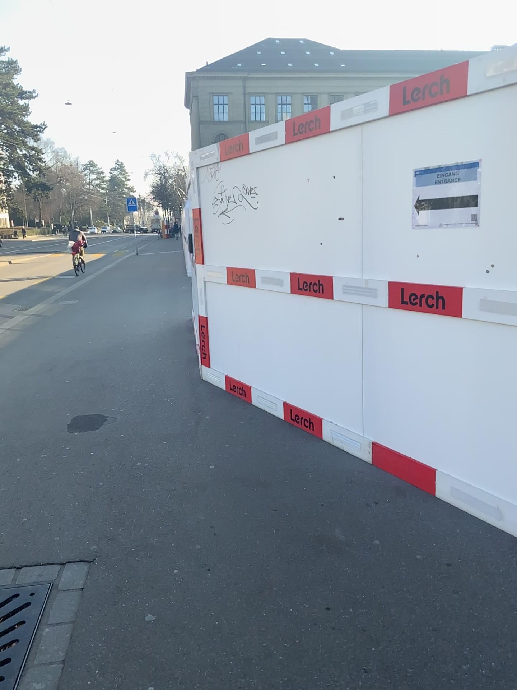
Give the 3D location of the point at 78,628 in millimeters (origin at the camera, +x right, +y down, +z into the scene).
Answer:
(-685, 1109, 2182)

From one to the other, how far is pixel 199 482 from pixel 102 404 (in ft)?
5.83

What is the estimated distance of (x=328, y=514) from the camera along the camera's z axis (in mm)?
2898

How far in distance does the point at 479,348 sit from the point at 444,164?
35.0 inches

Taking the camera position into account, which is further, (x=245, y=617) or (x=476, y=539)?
(x=476, y=539)

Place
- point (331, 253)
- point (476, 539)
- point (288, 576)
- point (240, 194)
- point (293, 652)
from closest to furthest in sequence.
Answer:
1. point (293, 652)
2. point (288, 576)
3. point (476, 539)
4. point (331, 253)
5. point (240, 194)

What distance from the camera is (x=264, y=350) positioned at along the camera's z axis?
4.57m

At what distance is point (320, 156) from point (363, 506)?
2098mm

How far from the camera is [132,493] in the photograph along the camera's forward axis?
3.23 metres

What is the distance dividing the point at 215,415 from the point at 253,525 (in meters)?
1.75

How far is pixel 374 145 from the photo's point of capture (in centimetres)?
312

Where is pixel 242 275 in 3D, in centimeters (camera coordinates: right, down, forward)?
(-12, -51, 466)

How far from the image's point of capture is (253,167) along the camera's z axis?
4320 millimetres

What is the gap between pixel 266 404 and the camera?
4.62 metres

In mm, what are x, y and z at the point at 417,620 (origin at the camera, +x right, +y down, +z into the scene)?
(591, 1042, 2109)

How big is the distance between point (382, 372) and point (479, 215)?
3.62 ft

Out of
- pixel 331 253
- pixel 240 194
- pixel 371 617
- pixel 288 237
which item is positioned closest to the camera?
pixel 371 617

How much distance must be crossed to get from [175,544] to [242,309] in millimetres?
2444

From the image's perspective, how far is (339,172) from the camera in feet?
11.2

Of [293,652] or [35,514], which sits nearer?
[293,652]

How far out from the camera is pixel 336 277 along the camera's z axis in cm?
358

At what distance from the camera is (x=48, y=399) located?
493 centimetres

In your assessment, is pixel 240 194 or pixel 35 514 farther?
pixel 240 194
